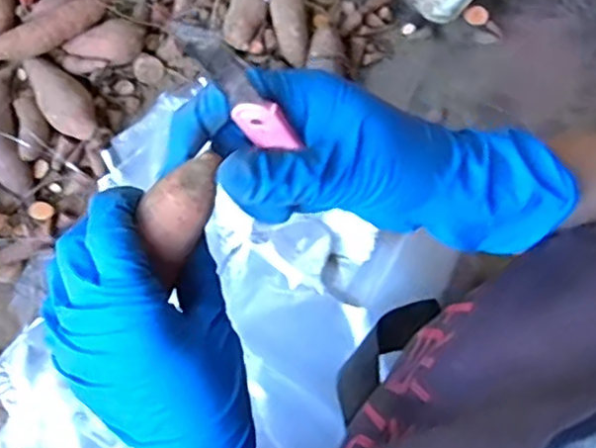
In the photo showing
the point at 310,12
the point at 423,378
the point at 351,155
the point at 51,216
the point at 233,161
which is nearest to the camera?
the point at 233,161

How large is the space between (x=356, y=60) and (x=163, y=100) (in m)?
0.176

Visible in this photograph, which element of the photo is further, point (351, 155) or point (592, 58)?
point (592, 58)

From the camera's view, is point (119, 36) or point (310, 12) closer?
point (119, 36)

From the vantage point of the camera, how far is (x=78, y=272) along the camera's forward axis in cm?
26.4

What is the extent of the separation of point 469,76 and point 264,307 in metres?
0.278

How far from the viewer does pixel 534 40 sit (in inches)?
24.30

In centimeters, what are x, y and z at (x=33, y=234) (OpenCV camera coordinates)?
(-20.8, 0.9, 49.9)

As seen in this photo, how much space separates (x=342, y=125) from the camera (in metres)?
0.274

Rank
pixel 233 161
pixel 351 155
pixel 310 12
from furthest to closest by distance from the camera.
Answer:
1. pixel 310 12
2. pixel 351 155
3. pixel 233 161

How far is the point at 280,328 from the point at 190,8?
0.283m

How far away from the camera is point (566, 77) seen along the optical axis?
2.026 ft

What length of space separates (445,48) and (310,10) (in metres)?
0.127

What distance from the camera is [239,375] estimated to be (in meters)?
0.292

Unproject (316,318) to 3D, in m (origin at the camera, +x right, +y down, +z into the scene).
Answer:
(0.012, 0.072, 0.525)

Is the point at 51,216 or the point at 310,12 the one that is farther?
the point at 310,12

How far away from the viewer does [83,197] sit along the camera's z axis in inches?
20.66

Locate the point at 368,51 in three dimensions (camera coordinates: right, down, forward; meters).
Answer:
(0.061, -0.153, 0.589)

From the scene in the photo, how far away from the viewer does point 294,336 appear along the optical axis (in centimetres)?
51.8

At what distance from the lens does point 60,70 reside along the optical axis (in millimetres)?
524

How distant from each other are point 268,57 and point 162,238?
0.330m

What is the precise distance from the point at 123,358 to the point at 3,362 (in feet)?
0.905

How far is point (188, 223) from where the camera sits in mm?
270
